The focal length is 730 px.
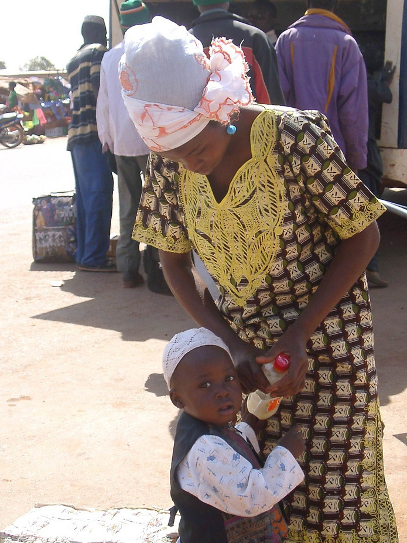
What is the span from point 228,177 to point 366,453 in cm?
87

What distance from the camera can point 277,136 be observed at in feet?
6.11

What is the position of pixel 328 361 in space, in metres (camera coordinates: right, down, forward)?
(0.35, 0.25, 2.02)

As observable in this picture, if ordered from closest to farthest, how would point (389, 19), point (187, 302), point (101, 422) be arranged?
point (187, 302) < point (101, 422) < point (389, 19)

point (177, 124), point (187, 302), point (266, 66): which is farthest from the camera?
point (266, 66)

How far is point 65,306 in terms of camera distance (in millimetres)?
5972

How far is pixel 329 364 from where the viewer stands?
2.03 m

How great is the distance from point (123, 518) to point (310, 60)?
376cm

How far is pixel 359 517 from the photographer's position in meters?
2.05

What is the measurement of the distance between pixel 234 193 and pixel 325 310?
39 centimetres

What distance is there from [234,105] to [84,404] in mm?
2680

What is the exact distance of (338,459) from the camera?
2028mm

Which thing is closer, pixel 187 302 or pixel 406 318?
pixel 187 302

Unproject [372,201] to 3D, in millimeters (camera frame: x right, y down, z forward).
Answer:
(444, -183, 1910)

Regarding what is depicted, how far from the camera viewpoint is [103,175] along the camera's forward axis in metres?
6.88

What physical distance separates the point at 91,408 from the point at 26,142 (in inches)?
748

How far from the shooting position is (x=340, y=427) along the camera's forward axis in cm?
203

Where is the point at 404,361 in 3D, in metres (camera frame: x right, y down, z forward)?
(1.25, 0.56, 4.51)

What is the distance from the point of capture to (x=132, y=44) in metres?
1.76

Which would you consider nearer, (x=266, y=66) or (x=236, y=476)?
(x=236, y=476)

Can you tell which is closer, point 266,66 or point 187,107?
point 187,107

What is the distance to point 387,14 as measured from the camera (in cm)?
594

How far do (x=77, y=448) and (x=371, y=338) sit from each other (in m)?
1.95
